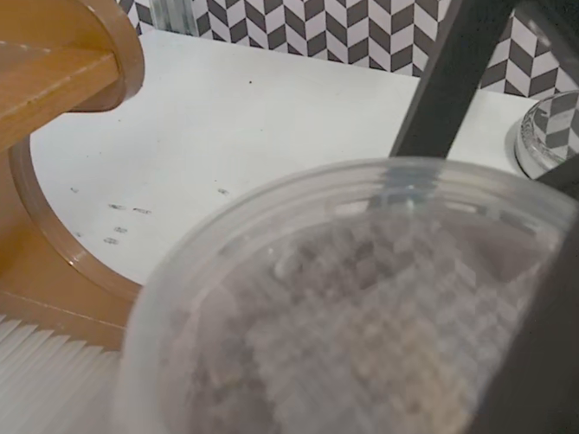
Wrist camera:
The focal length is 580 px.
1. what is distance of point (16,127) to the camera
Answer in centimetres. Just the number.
16.9
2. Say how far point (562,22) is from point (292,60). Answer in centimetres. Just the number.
46.5
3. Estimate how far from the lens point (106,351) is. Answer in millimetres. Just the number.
310
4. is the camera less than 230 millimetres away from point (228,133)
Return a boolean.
false
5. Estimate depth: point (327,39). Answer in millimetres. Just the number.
597
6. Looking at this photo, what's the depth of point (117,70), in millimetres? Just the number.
195
